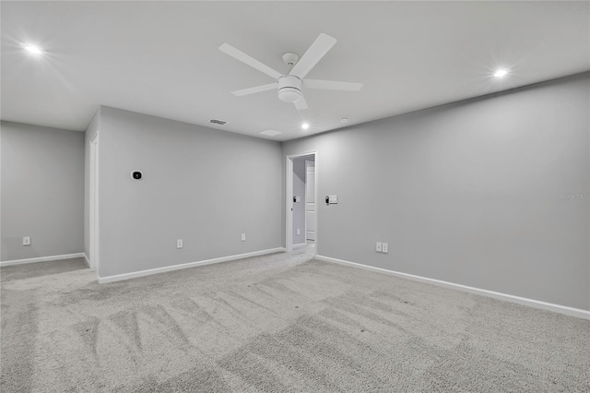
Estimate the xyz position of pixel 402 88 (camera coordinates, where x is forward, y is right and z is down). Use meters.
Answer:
(2.87, 1.18, -1.19)

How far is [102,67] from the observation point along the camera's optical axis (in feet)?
7.93

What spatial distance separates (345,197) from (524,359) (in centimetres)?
298

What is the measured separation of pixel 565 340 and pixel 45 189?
7.15 metres

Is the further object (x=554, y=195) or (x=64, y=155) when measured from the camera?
(x=64, y=155)

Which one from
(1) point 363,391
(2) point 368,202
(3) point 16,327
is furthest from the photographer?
(2) point 368,202

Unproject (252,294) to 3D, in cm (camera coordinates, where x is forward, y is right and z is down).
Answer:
(306, -50, 115)

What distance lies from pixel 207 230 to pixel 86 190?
242cm

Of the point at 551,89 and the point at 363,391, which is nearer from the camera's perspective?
the point at 363,391

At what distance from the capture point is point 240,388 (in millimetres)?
1554

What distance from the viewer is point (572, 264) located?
2.54 metres

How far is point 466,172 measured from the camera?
320 cm

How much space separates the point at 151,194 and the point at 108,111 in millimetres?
1226

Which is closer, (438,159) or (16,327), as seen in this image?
(16,327)

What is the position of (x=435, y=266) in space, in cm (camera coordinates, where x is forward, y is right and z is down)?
(344, 185, 92)

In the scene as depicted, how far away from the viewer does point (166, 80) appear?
8.83 feet

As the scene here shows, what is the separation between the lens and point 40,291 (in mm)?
3113

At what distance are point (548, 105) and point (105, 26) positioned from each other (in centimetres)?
400

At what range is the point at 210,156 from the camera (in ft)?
15.0

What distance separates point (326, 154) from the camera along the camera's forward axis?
4.80 meters

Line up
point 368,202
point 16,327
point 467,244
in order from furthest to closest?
point 368,202 → point 467,244 → point 16,327

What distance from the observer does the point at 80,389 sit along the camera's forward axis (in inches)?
60.5

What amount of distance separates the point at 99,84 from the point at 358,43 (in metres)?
2.67
